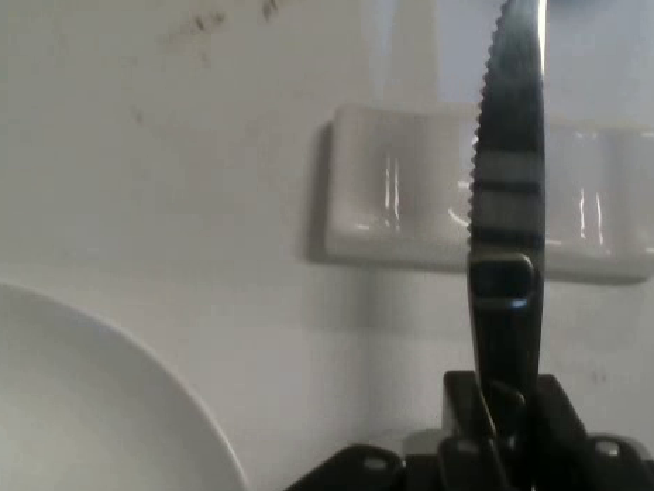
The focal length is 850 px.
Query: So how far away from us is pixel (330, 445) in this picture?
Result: Around 24.9 centimeters.
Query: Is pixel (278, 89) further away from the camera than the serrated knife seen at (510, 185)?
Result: Yep.
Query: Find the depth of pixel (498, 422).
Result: Somewhere near 16.7 centimeters.
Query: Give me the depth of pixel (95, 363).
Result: 23.0 centimeters from the camera.
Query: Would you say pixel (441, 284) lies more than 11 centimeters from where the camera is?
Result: Yep.
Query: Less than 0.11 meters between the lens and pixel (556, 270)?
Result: Nope.
